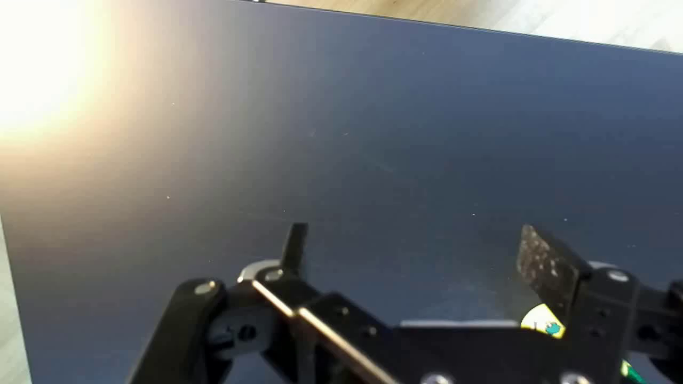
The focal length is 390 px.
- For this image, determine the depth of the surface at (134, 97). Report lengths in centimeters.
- 45.3cm.
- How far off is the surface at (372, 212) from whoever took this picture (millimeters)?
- 500mm.
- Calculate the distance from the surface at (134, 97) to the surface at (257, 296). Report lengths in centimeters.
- 42.9cm.
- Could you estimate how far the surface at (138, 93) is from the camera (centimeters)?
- 45.1cm.
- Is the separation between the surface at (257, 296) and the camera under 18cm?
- Yep.
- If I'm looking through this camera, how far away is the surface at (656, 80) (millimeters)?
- 461mm.
